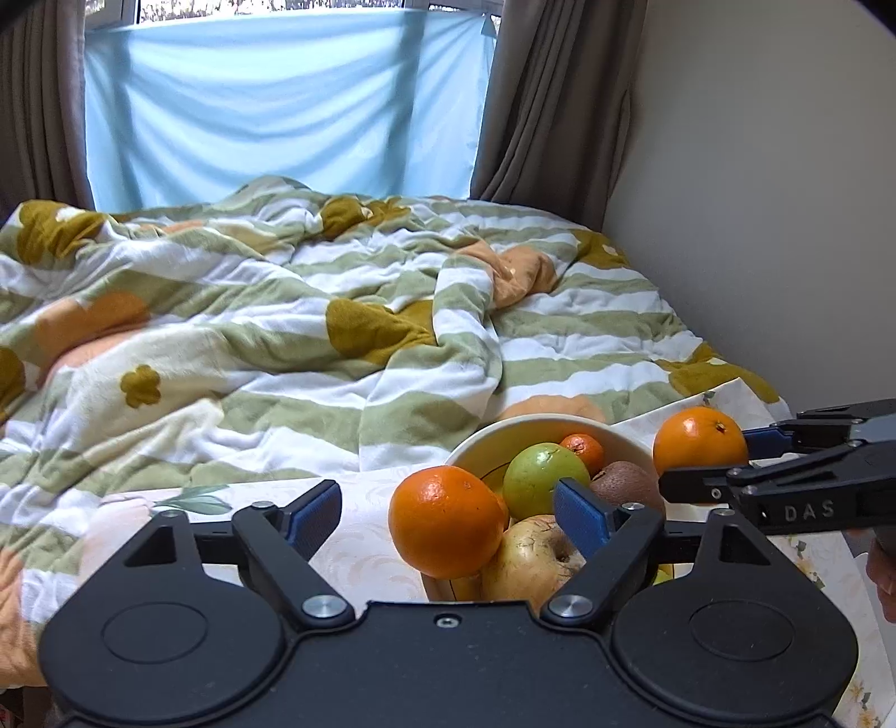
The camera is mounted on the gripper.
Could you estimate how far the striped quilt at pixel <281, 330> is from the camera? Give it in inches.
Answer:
roughly 22 in
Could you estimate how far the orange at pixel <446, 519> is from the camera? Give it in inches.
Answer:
roughly 7 in
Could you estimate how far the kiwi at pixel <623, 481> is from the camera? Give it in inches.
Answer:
roughly 9 in
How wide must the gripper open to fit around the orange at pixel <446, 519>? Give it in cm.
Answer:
roughly 5 cm
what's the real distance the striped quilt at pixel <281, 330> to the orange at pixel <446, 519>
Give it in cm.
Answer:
roughly 48 cm
